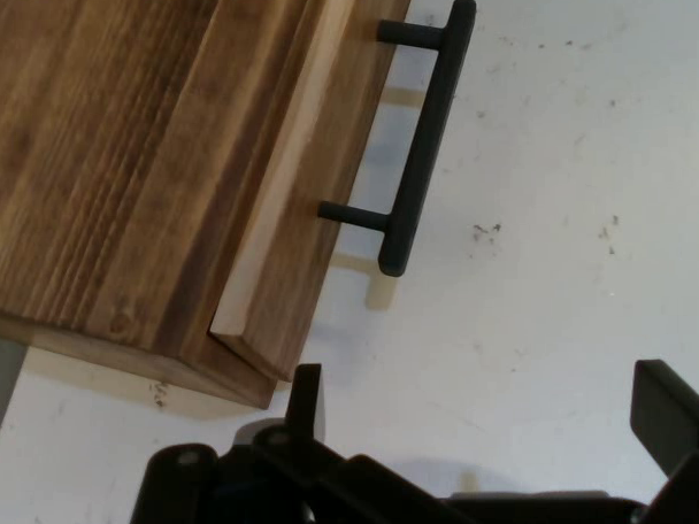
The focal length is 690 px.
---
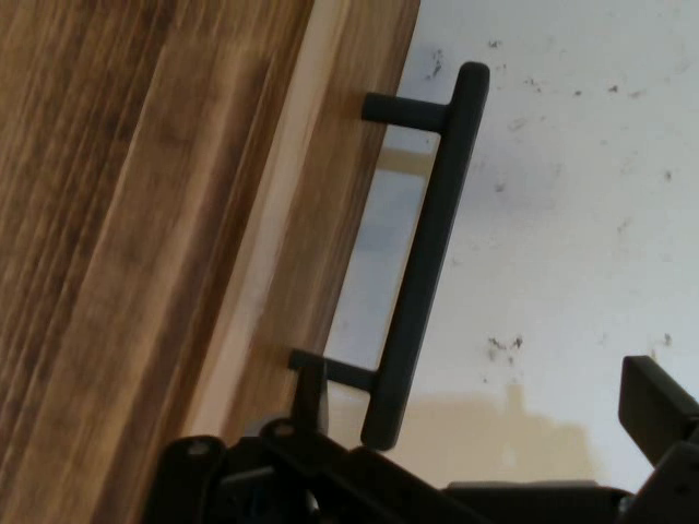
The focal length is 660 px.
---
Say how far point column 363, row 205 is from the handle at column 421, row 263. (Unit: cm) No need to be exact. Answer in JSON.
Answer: {"value_cm": 9}
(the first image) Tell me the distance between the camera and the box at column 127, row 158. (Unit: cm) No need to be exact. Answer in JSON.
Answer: {"value_cm": 34}
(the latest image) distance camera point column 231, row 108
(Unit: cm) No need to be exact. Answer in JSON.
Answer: {"value_cm": 26}
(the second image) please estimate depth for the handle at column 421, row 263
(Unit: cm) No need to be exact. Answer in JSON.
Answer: {"value_cm": 29}
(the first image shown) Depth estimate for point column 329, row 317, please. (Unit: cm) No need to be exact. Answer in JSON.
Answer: {"value_cm": 44}
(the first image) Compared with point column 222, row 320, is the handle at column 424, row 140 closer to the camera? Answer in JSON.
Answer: {"value": false}
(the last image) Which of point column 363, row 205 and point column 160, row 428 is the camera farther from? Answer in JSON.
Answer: {"value": "point column 363, row 205"}
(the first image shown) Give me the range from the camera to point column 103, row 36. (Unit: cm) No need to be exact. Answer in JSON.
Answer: {"value_cm": 37}
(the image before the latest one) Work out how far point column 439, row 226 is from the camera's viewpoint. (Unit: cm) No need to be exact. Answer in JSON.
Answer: {"value_cm": 45}
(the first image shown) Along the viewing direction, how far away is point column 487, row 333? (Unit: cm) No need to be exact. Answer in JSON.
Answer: {"value_cm": 42}
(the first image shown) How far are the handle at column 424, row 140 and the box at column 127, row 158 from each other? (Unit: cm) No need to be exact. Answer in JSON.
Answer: {"value_cm": 16}
